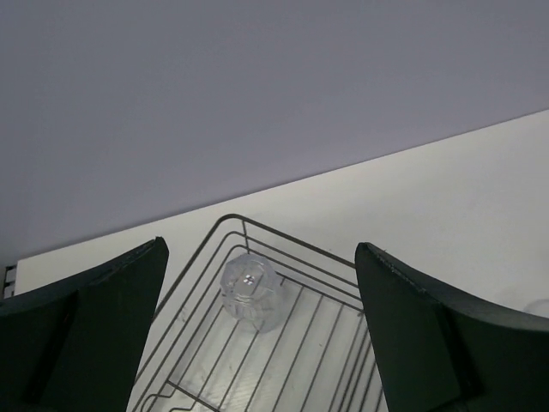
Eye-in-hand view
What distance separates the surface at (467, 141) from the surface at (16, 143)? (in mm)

727 mm

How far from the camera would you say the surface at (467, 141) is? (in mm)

647 mm

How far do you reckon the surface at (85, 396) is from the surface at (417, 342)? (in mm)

88 mm

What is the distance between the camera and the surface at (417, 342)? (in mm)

88 mm

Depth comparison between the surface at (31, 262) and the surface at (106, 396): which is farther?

The surface at (31, 262)

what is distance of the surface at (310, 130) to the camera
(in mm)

525 mm

